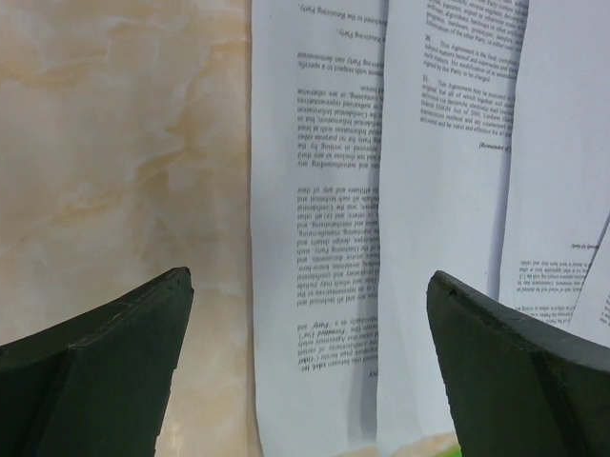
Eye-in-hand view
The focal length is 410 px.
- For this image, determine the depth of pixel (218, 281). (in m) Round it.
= 0.19
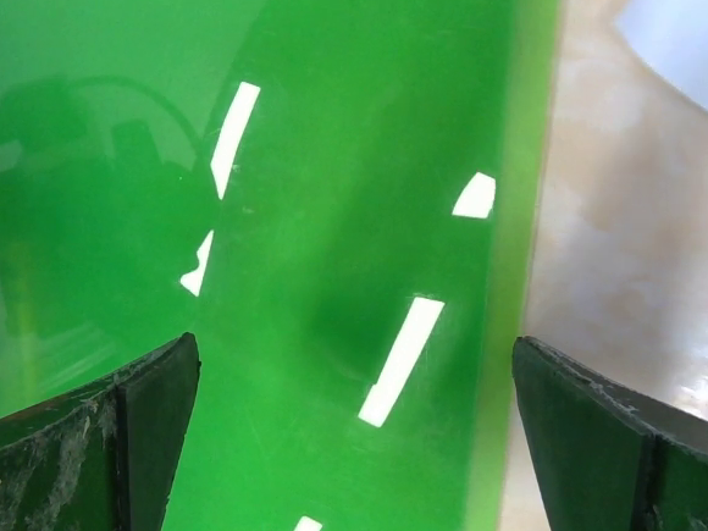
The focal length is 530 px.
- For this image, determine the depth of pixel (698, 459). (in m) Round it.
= 0.07
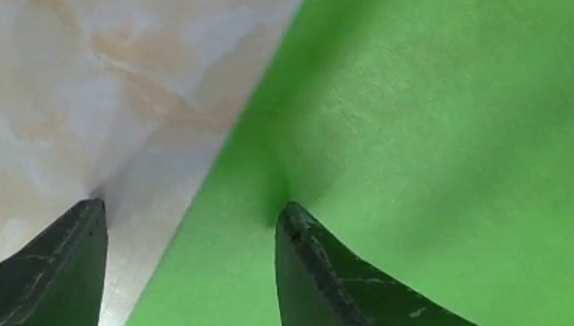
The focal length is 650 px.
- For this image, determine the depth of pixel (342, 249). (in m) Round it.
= 0.11
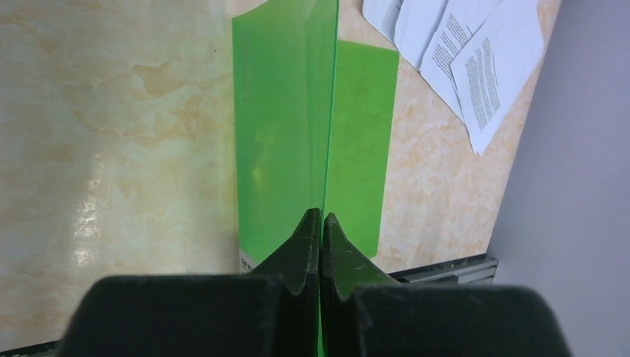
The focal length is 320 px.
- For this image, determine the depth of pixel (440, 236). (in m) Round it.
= 0.65
